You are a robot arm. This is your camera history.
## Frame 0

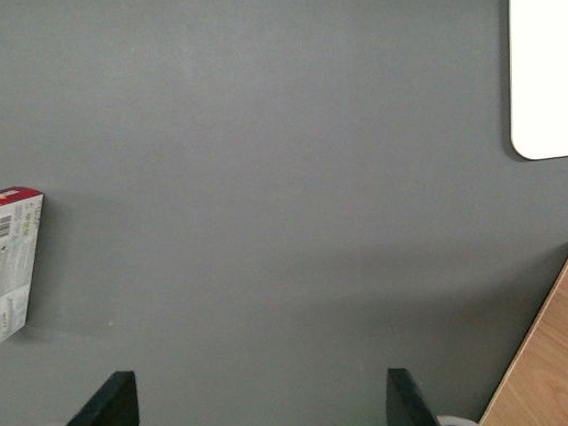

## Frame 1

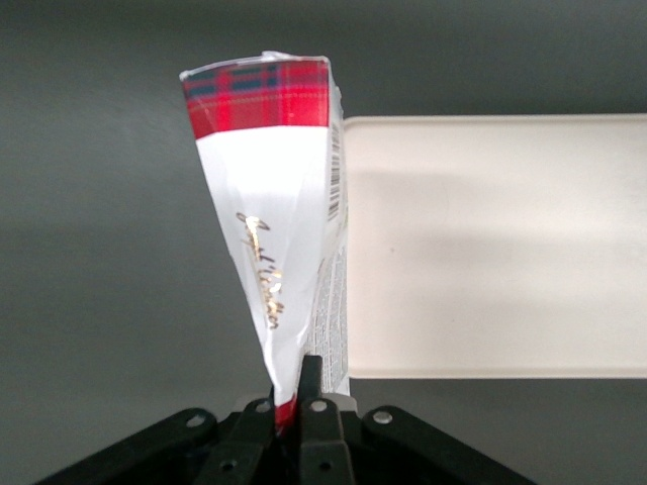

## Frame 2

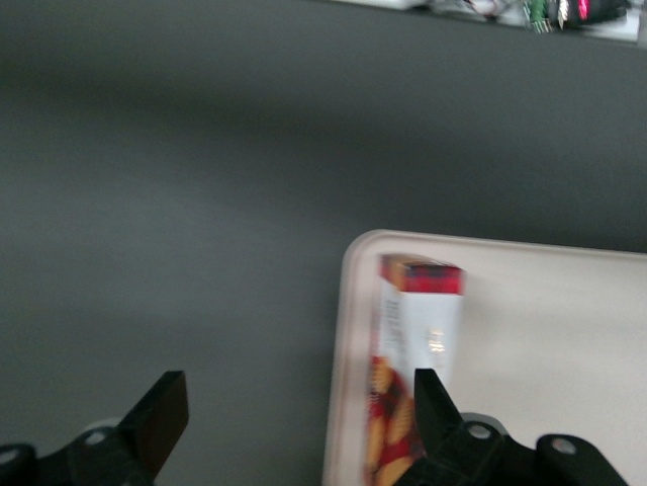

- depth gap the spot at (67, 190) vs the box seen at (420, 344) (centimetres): 8.8
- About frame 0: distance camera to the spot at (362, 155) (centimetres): 57.8
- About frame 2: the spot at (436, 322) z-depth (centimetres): 26.6
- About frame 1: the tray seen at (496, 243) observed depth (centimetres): 39.2
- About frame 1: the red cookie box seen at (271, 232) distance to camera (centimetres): 11.3
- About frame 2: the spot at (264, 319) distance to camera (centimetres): 35.5
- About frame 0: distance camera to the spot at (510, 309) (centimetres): 60.7
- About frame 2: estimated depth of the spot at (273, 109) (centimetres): 35.1
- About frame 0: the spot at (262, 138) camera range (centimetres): 58.0
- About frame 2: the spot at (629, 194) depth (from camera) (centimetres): 34.8
